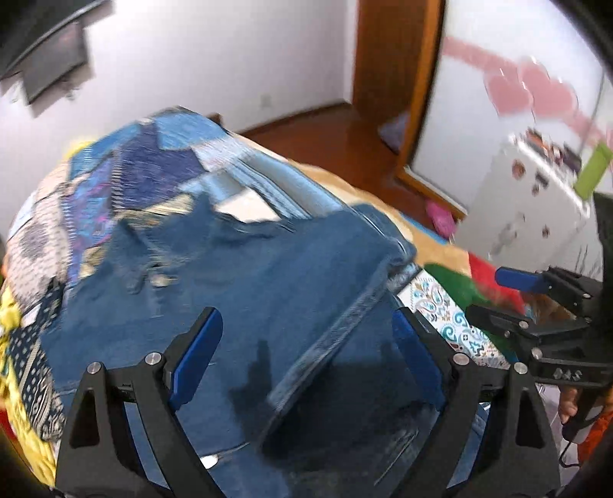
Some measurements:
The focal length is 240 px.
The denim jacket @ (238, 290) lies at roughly 234 mm from the camera.
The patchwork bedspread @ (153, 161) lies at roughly 421 mm from the camera.
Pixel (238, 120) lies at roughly 1420 mm from the camera.
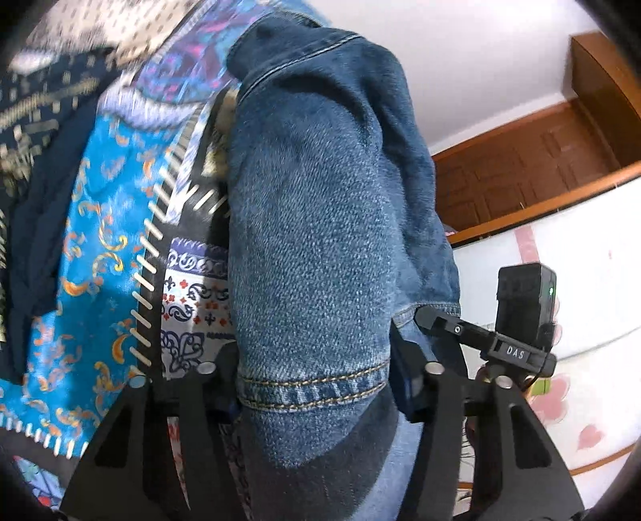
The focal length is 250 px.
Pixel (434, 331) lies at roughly 168 mm from the camera.
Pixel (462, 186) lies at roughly 1694 mm from the camera.
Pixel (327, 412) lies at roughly 69 mm from the camera.
